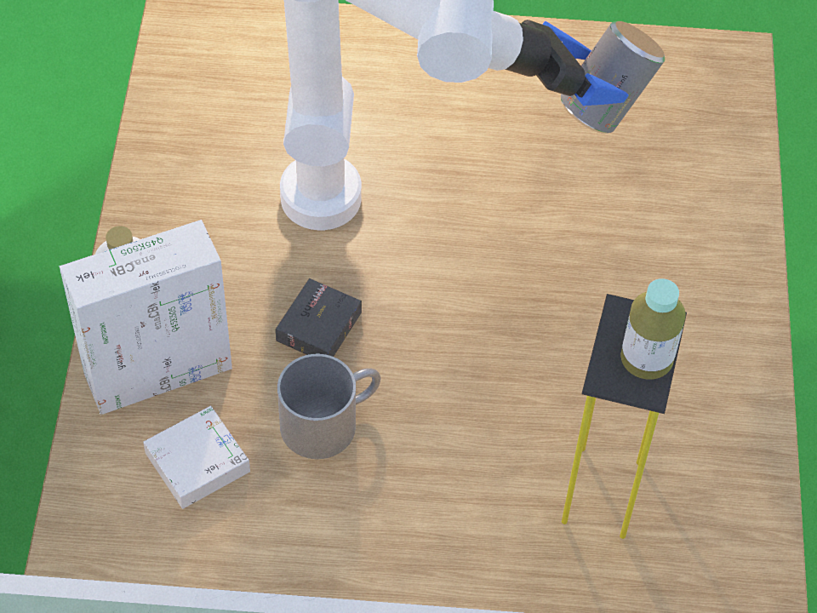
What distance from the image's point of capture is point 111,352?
6.474 feet

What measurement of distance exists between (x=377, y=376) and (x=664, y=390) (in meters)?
0.397

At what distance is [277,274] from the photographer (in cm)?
218.1

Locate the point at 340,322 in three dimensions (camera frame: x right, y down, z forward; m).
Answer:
(-0.080, 0.019, 2.111)

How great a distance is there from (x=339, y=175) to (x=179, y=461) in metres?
0.416

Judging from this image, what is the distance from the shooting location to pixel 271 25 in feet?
7.924

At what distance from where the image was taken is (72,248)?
2.984 m

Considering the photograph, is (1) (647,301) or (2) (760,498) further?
(2) (760,498)

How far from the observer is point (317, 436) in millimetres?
1995

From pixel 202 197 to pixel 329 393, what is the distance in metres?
0.337

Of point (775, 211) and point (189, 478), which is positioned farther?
point (775, 211)

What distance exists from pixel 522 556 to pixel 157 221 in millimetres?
631

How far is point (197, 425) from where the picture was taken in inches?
79.76

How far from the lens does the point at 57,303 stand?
2.920m

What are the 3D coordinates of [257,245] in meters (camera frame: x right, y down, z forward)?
(-0.186, -0.075, 2.205)

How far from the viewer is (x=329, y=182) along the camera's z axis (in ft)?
7.143

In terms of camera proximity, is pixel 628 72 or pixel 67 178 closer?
pixel 628 72
